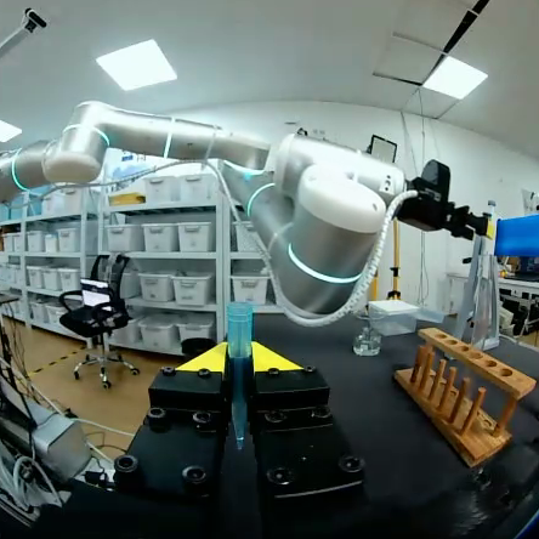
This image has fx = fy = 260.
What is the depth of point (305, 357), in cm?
47.2
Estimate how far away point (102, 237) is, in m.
2.156
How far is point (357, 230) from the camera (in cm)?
24.3
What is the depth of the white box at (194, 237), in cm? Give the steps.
Physical size ≈ 29.0 cm
Endpoints: (179, 237), (214, 237)
Apparent size = 214 - 179 = 35 px
Depth = focal length * physical size / apparent size = 260 * 29.0 / 35 = 215.4 cm
